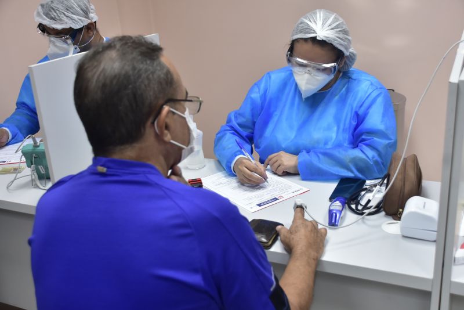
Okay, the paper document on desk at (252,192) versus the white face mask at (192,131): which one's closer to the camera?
the white face mask
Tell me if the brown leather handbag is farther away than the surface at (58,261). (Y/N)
Y
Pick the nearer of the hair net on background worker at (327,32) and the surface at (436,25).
the hair net on background worker at (327,32)
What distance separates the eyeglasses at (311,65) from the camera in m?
around 1.98 m
